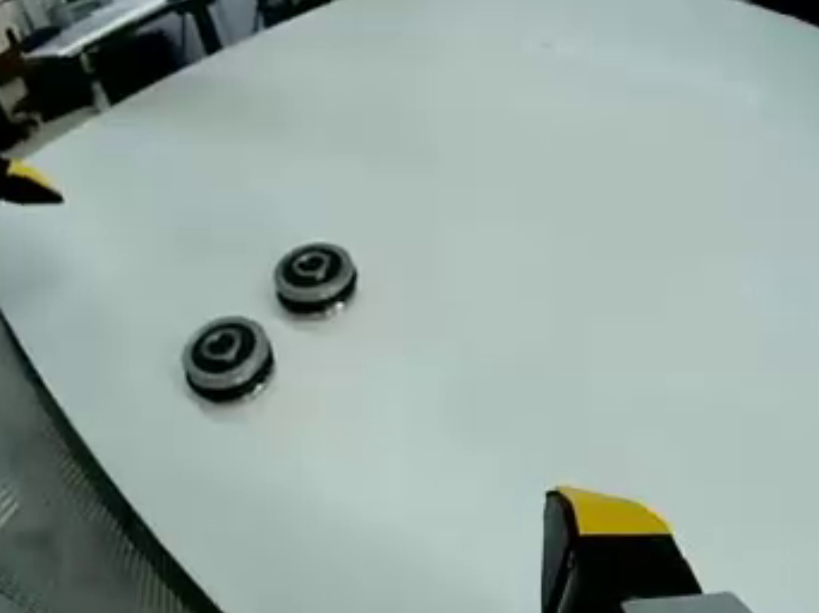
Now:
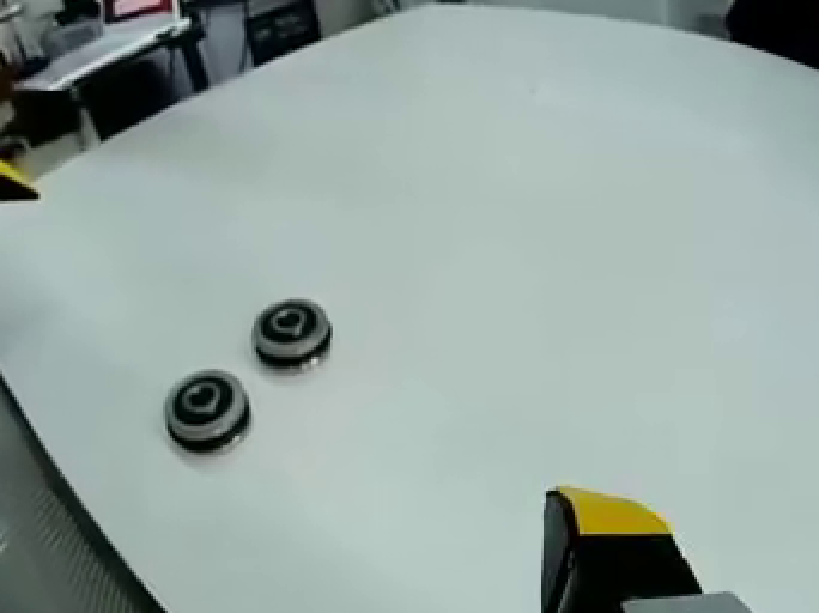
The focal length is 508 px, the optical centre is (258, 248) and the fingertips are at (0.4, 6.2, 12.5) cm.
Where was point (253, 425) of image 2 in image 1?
[275, 372]
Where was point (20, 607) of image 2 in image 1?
[32, 574]
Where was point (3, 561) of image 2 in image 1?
[14, 524]
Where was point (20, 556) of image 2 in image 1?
[32, 518]
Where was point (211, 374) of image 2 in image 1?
[232, 321]
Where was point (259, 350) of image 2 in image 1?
[281, 295]
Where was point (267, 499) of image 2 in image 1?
[291, 451]
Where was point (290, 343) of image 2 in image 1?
[314, 287]
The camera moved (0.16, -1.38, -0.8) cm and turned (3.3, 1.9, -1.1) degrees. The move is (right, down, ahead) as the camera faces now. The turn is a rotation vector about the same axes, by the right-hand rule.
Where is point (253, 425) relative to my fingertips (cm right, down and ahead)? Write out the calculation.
Same point in image 1: (275, 372)
Lens distortion: too large to triangulate
Depth ~ 24.2 cm
Right of the camera ~ -0.3 cm
Down from the camera ~ 8.8 cm
From the fingertips = (right, down, depth) - fingertips = (-0.3, 8.8, 24.2) - (0.4, 6.2, 12.5) = (-0.7, 2.6, 11.7) cm
Between the fingers? no
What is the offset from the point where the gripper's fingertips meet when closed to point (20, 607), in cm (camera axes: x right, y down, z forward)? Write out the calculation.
Same point in image 1: (32, 574)
Lens distortion: too large to triangulate
Depth ~ 15.8 cm
Right of the camera ~ -10.1 cm
Down from the camera ~ 15.2 cm
From the fingertips = (right, down, depth) - fingertips = (-10.1, 15.2, 15.8) - (0.4, 6.2, 12.5) = (-10.5, 9.0, 3.3) cm
Between the fingers? no
